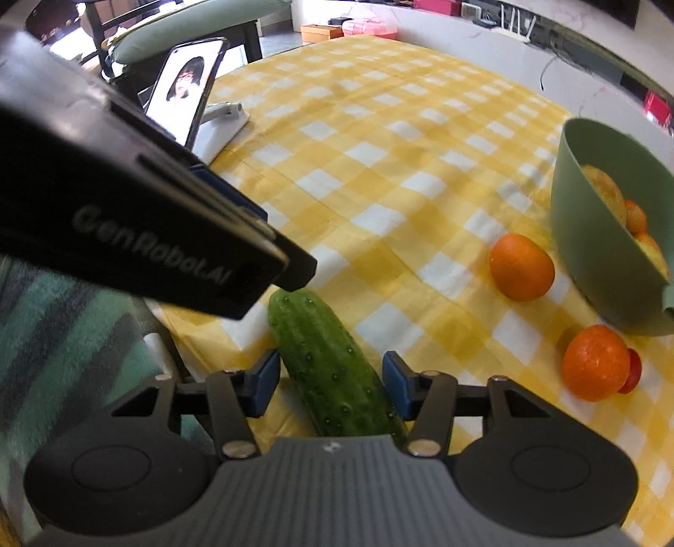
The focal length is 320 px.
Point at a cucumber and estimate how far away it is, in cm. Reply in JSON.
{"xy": [342, 394], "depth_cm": 11.5}
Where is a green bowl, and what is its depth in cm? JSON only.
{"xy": [588, 257], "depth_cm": 15.0}
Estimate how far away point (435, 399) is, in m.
0.08
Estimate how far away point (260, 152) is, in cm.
27.2
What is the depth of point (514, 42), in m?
1.00
